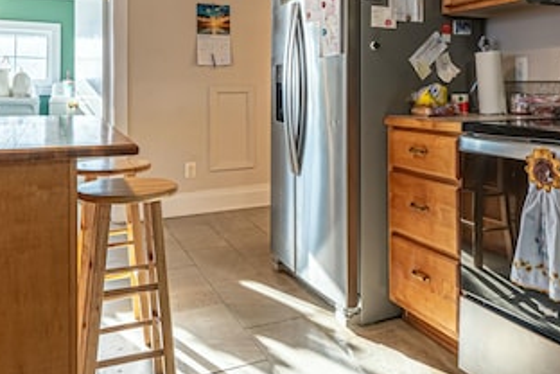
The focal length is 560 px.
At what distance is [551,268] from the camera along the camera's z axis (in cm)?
151

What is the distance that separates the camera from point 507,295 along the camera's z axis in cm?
174

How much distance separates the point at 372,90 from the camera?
7.62 ft

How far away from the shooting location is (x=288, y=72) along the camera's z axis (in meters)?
2.81

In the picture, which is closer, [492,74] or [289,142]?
[492,74]

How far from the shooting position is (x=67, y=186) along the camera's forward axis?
4.77 feet

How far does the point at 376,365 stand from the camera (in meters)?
2.12

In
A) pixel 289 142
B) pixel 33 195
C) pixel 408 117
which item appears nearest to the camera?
pixel 33 195

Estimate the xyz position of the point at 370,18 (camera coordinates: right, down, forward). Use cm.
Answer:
(38, -71, 226)

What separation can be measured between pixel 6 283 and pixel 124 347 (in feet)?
3.34

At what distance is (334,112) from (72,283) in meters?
1.30

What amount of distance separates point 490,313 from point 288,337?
2.91 ft

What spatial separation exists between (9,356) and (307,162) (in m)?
1.52

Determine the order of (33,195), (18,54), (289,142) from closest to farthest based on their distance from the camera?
(33,195)
(289,142)
(18,54)

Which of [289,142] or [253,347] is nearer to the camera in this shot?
[253,347]

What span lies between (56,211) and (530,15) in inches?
79.6

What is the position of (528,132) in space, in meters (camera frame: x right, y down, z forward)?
(0.73, -0.16, 1.57)

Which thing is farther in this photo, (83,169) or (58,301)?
(83,169)

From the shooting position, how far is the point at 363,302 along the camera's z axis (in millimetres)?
2448

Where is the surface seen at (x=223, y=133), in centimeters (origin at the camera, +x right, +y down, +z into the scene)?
(-43, -43, 442)

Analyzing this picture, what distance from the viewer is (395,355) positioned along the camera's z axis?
2.20m

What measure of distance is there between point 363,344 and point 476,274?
626 mm

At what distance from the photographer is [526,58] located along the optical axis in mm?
2343
